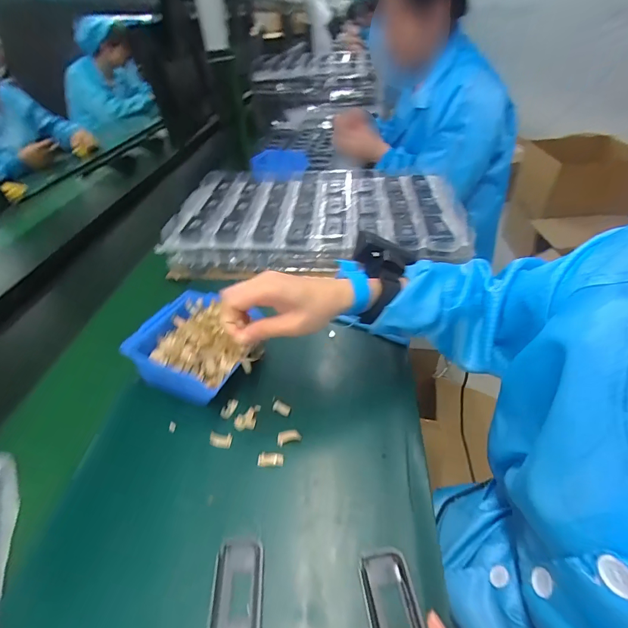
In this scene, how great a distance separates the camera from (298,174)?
2.652 ft

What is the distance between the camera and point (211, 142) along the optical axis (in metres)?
0.99

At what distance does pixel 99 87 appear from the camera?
210.5cm

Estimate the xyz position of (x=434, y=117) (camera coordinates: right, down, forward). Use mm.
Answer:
(264, -431, 787)

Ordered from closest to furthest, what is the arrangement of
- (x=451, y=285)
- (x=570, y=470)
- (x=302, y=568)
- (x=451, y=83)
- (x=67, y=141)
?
(x=570, y=470), (x=302, y=568), (x=451, y=285), (x=451, y=83), (x=67, y=141)

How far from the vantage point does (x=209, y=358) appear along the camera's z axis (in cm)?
42.5

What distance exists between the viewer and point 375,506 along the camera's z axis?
327 mm

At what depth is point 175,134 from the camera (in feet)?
4.07

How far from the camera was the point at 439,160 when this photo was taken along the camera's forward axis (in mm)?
801

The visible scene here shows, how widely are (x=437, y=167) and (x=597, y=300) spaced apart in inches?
25.76

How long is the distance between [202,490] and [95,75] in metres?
2.62

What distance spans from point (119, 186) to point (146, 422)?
1086 millimetres

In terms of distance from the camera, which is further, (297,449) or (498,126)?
(498,126)

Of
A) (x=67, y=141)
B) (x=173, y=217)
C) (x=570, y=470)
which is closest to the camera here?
(x=570, y=470)

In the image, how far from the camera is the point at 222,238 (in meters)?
0.61

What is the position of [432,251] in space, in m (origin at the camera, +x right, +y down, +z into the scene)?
(0.191, -0.101, 0.578)

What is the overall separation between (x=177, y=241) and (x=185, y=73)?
3.547 ft

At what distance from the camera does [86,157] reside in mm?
1371

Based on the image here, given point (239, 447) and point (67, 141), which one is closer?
point (239, 447)

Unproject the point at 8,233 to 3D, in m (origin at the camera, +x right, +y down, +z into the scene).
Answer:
(-0.850, -0.225, 1.001)

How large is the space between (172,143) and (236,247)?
35.50 inches

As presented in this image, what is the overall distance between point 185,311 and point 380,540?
14.07 inches

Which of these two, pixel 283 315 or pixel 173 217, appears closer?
pixel 283 315
